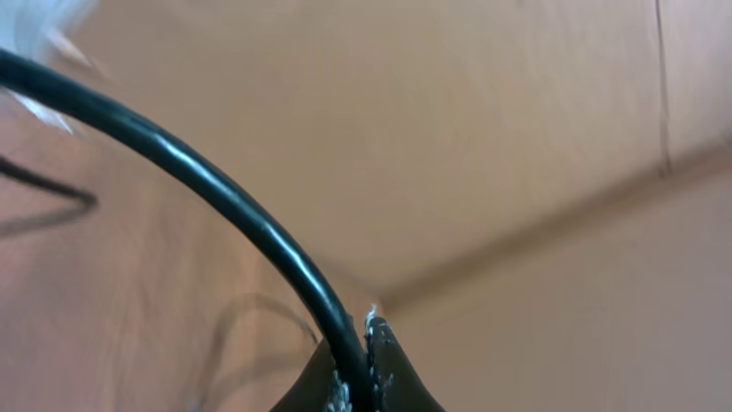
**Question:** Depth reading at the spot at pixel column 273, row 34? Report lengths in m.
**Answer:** Depth: 0.434 meters.

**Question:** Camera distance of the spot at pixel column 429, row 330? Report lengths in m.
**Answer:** Close to 0.809 meters.

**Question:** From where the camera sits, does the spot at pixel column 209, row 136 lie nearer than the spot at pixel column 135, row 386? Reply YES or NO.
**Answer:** NO

